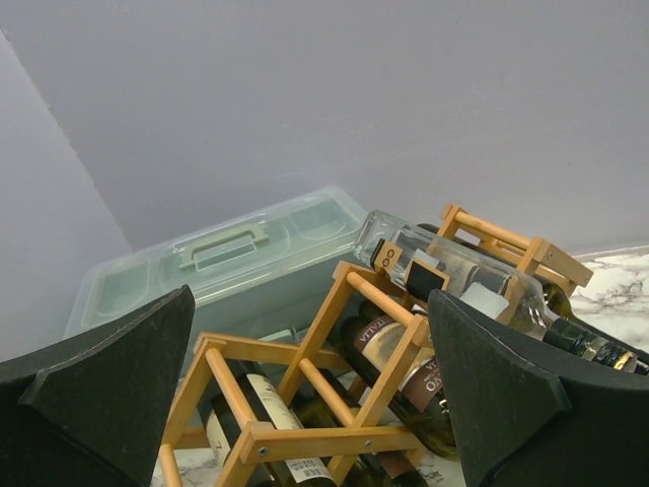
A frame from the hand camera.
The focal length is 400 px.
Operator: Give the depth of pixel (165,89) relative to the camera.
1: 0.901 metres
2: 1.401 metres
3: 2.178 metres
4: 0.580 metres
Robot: 4: 0.580 metres
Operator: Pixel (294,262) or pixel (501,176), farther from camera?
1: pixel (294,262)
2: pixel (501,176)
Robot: 2: pixel (501,176)
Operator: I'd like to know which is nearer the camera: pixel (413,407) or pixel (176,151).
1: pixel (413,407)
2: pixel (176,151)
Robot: 1: pixel (413,407)
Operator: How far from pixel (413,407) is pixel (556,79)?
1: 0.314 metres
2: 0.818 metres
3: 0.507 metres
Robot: 3: 0.507 metres
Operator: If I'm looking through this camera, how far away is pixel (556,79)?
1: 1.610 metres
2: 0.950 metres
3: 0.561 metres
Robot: 3: 0.561 metres
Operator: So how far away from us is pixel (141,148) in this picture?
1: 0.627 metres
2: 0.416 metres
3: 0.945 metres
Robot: 1: 0.627 metres
